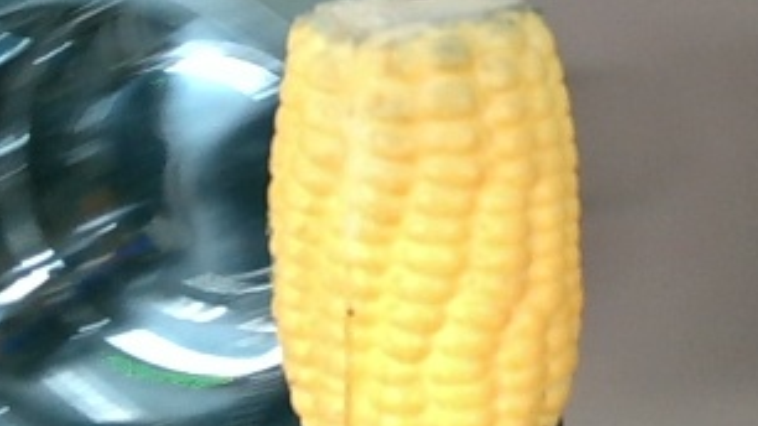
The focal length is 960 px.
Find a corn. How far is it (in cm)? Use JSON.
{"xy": [424, 147], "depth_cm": 11.6}
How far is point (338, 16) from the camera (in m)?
0.13
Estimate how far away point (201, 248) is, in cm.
44.8
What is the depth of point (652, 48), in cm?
44.8
